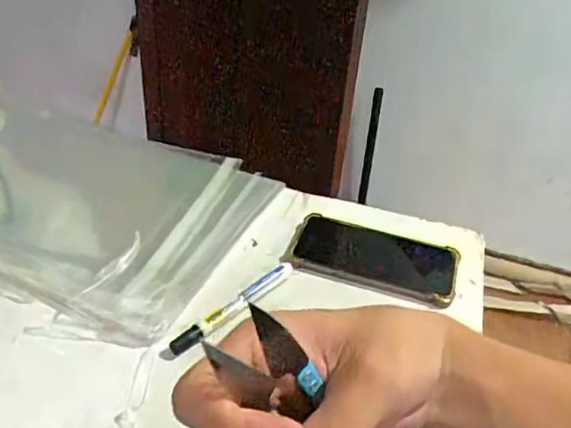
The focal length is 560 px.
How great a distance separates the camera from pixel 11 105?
792 millimetres

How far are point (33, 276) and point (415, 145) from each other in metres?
1.19

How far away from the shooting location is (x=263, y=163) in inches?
34.85

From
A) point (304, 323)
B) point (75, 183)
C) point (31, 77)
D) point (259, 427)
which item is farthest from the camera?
point (75, 183)

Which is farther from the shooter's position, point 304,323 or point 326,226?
point 326,226

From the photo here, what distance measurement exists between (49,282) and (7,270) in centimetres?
4.2

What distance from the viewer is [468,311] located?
0.53 metres

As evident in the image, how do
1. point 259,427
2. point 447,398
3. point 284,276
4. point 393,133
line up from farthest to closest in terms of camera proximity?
point 393,133 → point 284,276 → point 447,398 → point 259,427

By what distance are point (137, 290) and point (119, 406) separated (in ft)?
0.36

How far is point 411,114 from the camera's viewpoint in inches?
53.92

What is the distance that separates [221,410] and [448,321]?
136 mm

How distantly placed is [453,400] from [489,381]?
0.02 meters

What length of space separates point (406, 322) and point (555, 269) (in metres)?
1.73

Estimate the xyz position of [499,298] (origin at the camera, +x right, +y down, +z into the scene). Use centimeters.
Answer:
(65.8, 25.9, 173.1)

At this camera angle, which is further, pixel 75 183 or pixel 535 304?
pixel 535 304

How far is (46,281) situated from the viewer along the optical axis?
52.2cm

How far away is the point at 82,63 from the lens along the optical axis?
70.0 centimetres

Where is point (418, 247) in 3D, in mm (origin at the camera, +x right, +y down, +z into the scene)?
(140, 36, 590)

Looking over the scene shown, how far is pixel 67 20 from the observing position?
646 mm

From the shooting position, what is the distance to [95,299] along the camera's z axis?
1.662 feet

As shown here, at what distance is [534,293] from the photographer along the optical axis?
1.80 meters

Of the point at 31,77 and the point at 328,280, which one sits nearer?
the point at 328,280

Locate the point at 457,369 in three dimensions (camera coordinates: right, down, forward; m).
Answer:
(0.077, 0.070, 0.251)
